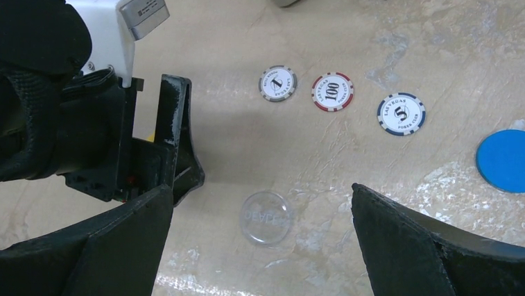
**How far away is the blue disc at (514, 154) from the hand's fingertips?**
Approximately 8.6 inches.

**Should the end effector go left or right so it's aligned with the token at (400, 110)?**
Right.

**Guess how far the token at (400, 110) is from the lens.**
Approximately 10.6 inches.

